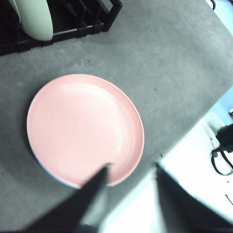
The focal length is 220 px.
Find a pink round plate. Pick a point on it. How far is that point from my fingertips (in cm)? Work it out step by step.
Where the fingertips would meet: pixel (134, 169), depth ≈ 12.3 cm
Pink round plate: pixel (85, 128), depth ≈ 39.0 cm
Ahead = object depth - fingertip depth = 39.0 - 12.3 = 26.7 cm
Right of the fingertips ≈ -8.4 cm
Down from the fingertips ≈ -0.9 cm
Straight-line distance = √(ahead² + right² + down²) = √(26.7² + (-8.4)² + (-0.9)²) = 28.0 cm
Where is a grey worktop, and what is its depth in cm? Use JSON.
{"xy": [177, 73], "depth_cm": 59.6}
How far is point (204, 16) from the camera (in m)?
0.804
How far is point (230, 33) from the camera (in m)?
0.857
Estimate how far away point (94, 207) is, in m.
0.084
